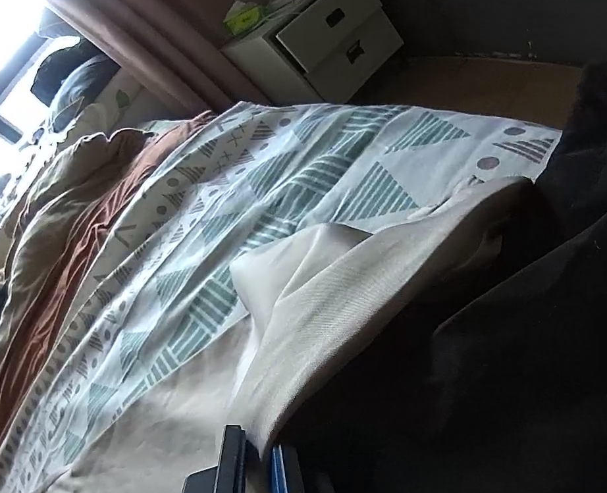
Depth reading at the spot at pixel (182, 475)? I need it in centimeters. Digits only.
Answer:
26
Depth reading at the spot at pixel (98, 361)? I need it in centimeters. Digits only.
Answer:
45
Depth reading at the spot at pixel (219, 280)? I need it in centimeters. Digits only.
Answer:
37
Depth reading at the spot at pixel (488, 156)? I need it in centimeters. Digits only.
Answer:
27
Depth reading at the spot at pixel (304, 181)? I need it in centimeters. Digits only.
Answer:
38
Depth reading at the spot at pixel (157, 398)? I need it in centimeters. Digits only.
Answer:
33
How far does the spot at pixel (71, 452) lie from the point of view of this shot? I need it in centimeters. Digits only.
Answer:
38
